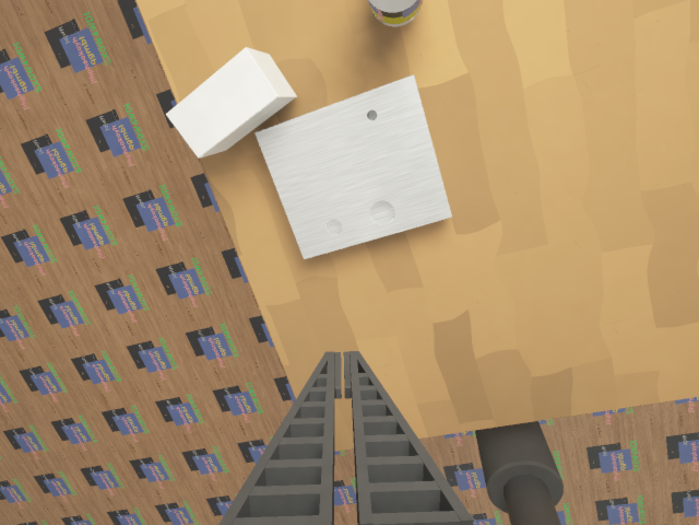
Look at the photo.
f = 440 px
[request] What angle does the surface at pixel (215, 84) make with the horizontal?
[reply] 0°
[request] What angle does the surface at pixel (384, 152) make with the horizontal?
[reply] 0°
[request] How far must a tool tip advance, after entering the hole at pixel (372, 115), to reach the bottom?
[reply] 14 mm
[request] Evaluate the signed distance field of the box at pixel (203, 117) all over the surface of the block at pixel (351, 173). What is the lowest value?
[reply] 6 mm
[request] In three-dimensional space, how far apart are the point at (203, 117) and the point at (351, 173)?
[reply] 140 mm
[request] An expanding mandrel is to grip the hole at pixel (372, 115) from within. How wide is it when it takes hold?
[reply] 9 mm
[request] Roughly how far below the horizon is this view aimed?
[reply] 68°
